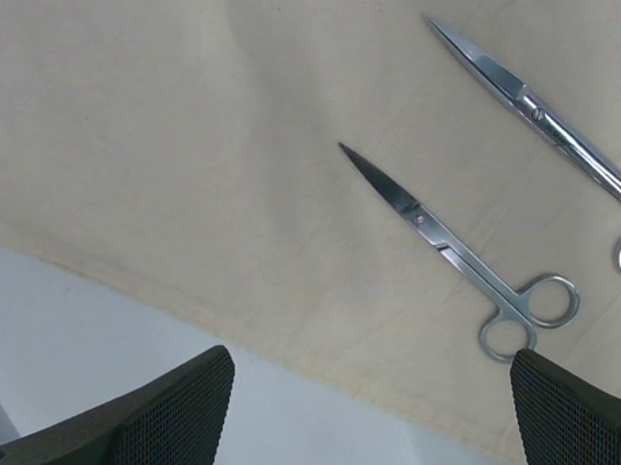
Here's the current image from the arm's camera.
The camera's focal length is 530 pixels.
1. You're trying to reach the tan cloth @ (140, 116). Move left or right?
left
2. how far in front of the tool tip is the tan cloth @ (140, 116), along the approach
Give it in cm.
12.1 cm
